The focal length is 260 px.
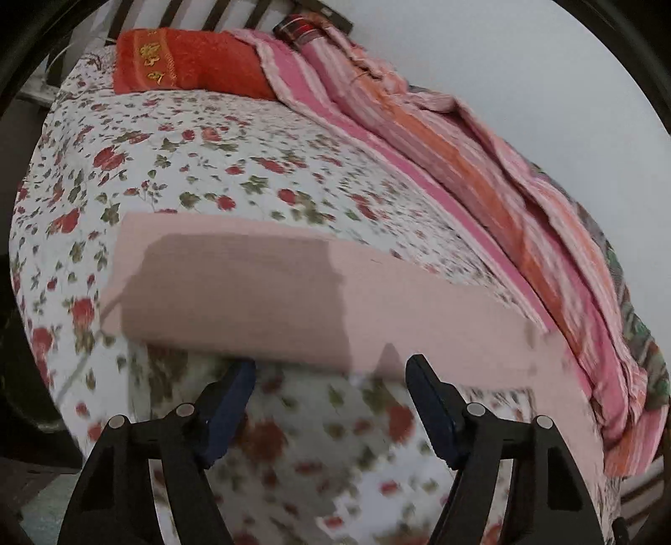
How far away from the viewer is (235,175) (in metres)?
0.17

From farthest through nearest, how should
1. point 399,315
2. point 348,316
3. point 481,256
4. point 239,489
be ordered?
point 481,256
point 399,315
point 348,316
point 239,489

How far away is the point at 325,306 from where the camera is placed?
14.1 centimetres

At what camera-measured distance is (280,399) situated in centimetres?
10.3

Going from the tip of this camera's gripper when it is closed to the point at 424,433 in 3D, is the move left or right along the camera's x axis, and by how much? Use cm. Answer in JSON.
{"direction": "right", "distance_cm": 5.3}

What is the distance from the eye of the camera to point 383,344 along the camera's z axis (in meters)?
0.14

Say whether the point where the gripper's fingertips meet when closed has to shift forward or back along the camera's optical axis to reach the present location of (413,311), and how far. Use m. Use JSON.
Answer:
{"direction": "forward", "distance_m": 0.047}

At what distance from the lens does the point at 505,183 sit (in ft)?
1.22

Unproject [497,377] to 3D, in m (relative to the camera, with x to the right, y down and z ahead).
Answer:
(0.146, 0.076, 0.184)

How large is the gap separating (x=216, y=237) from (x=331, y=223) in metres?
0.09

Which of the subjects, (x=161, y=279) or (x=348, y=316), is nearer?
(x=161, y=279)

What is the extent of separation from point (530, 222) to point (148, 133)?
579mm

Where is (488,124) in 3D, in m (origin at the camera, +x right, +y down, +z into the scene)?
(0.453, -0.483, 0.525)

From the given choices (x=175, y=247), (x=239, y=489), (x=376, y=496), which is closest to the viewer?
(x=239, y=489)

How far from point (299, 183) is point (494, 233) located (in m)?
0.41

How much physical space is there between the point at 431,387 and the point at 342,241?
4.96 inches

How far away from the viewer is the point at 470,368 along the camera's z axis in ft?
0.57

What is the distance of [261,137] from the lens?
23.9cm

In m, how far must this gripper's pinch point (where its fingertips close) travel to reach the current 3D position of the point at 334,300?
0.03

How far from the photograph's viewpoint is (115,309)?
8.2 centimetres

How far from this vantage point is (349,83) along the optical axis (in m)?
0.41

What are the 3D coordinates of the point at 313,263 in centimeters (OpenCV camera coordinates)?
(-1.1, -1.7, 15.6)

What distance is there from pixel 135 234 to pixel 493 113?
851 mm

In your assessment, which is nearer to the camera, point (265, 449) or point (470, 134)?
point (265, 449)

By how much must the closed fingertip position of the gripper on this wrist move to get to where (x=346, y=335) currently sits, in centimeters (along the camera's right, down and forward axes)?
(0.8, -1.1, 0.6)

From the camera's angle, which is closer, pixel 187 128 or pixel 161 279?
pixel 161 279

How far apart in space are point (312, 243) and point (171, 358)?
11.1 cm
